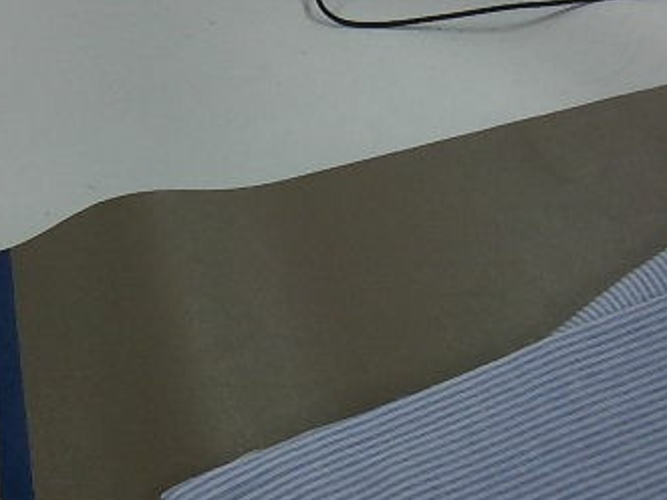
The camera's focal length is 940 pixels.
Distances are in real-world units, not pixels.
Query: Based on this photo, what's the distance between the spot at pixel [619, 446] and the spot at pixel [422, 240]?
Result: 9.8cm.
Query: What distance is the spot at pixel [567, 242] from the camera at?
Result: 32.2cm.
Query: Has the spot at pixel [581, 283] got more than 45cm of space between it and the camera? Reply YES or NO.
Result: NO.
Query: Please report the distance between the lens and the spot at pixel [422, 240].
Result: 32.5cm.
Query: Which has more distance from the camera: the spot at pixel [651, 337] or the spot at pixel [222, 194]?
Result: The spot at pixel [222, 194].
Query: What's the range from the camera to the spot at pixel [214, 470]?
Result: 26.3cm.
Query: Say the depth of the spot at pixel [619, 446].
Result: 26.5cm.
